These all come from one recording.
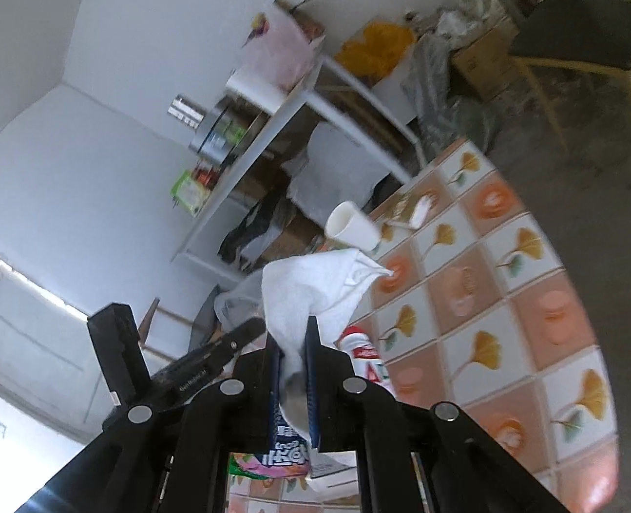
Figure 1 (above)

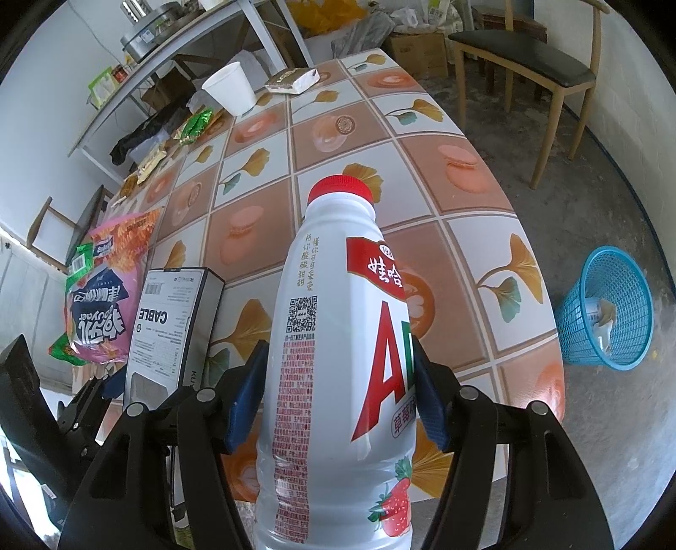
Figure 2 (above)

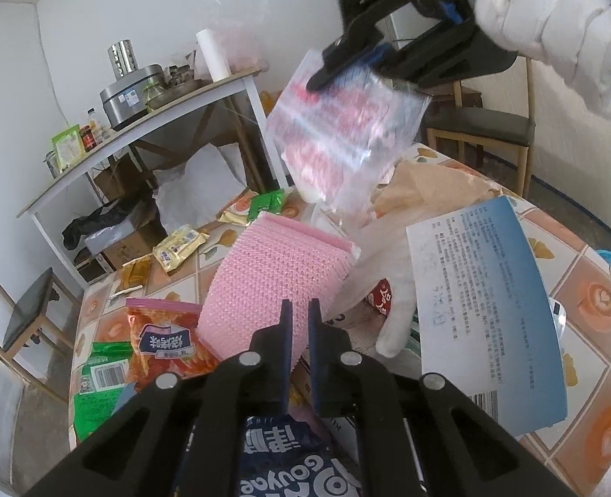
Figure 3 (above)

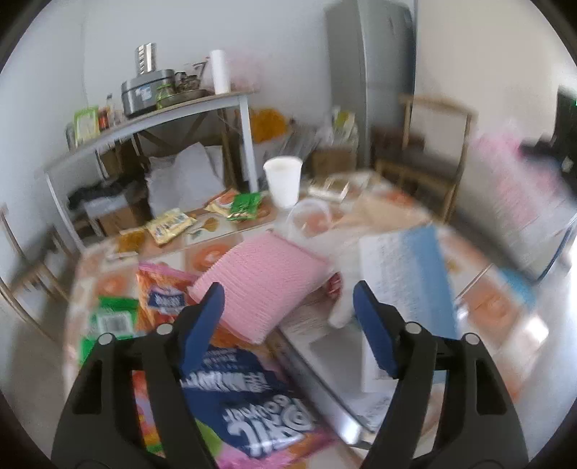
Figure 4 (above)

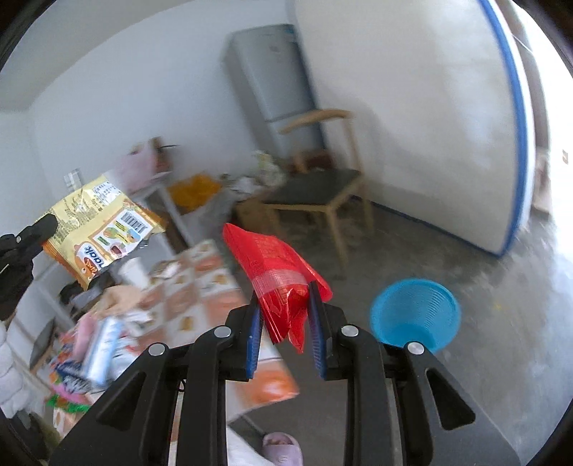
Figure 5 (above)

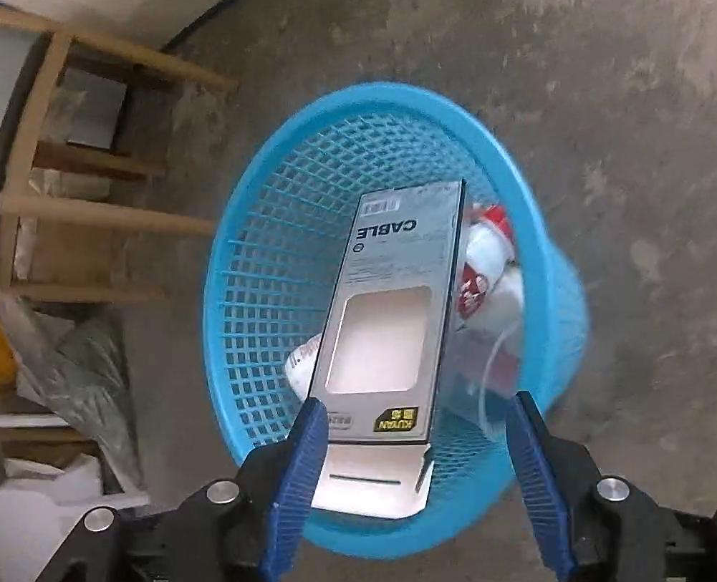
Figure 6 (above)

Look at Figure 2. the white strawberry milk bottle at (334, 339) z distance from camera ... 8.7 centimeters.
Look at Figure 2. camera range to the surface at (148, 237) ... 24.7 centimeters.
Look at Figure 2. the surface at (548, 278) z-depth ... 51.8 centimeters.
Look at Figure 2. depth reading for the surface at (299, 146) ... 24.5 centimeters.
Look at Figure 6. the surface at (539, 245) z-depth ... 14.1 centimeters.
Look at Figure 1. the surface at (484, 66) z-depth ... 98.2 centimeters.
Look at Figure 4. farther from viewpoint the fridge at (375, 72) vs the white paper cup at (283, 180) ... The fridge.
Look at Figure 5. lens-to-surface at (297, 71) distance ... 145.0 centimeters.
